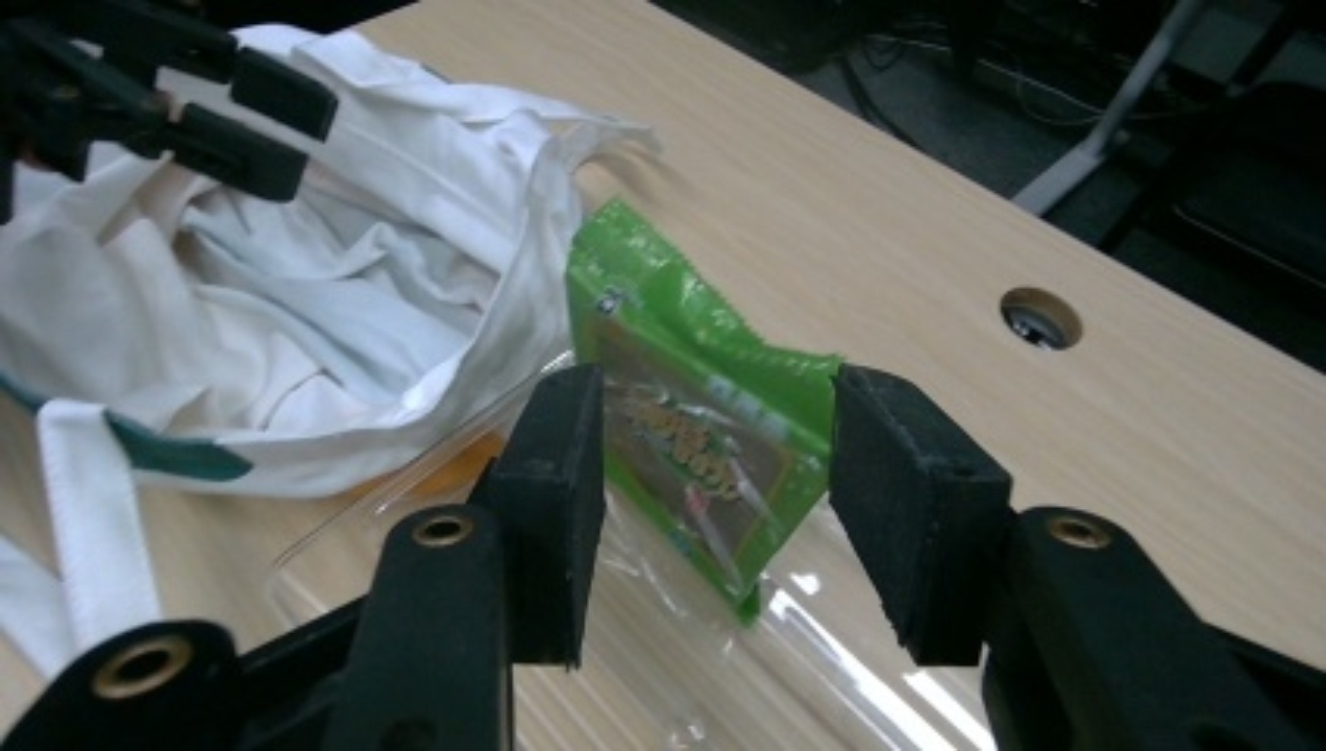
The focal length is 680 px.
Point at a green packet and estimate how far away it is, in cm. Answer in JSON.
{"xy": [714, 398], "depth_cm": 20.2}
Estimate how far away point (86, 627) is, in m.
0.227
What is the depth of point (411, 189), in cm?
36.8
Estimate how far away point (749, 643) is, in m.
0.291
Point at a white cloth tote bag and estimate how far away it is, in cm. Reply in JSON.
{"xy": [254, 345], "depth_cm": 35.5}
